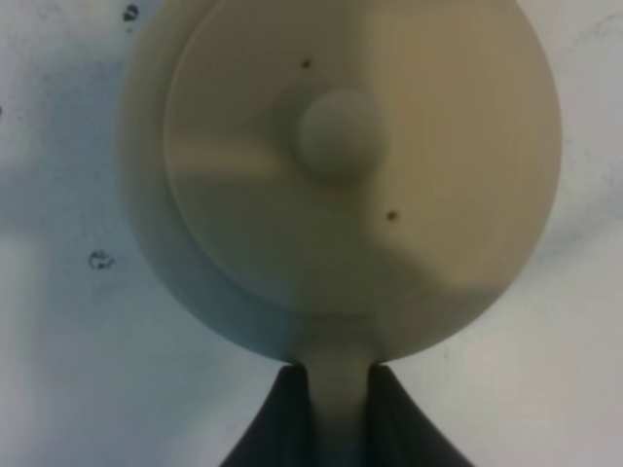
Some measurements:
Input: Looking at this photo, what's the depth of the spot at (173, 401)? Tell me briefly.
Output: The distance between the lens and the spot at (173, 401) is 20.9 cm.
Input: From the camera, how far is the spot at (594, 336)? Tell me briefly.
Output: The range from the camera to the spot at (594, 336) is 20.4 cm.
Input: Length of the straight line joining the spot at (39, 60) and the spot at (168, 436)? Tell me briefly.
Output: The spot at (39, 60) and the spot at (168, 436) are 13.3 cm apart.
